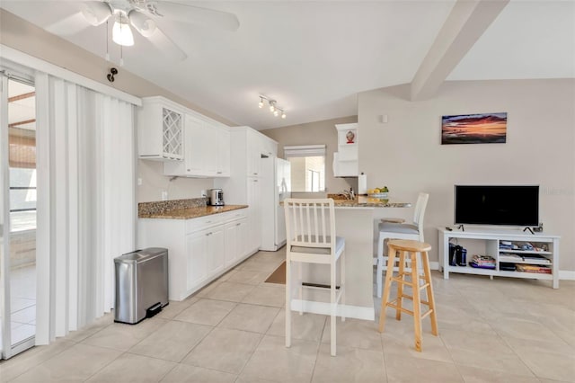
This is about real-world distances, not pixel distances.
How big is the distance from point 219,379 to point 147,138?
2.54m

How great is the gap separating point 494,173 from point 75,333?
523 cm

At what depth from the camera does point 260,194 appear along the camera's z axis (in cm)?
494

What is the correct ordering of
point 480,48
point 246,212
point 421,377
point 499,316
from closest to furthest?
point 421,377
point 499,316
point 480,48
point 246,212

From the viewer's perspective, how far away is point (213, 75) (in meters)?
3.20

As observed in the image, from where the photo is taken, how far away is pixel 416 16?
2.33m

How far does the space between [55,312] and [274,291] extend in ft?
6.59

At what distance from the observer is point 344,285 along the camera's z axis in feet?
7.97

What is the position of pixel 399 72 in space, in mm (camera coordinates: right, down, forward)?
(1506, -1603, 3504)

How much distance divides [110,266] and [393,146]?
396 cm

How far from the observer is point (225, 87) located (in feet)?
11.7

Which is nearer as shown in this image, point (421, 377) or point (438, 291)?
point (421, 377)

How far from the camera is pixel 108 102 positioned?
2578 millimetres

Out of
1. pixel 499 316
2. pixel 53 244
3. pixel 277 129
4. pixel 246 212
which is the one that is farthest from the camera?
pixel 277 129

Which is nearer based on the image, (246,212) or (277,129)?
(246,212)

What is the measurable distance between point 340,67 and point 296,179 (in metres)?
3.01

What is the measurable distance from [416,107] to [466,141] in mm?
866

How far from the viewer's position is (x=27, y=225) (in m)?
2.11

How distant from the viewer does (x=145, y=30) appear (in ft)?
5.34

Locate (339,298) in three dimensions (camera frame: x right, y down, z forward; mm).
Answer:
(432, 890, 2176)

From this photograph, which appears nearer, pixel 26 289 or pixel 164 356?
pixel 164 356

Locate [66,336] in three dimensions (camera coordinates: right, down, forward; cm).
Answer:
(-186, 122, 219)

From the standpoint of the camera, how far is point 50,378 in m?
1.70
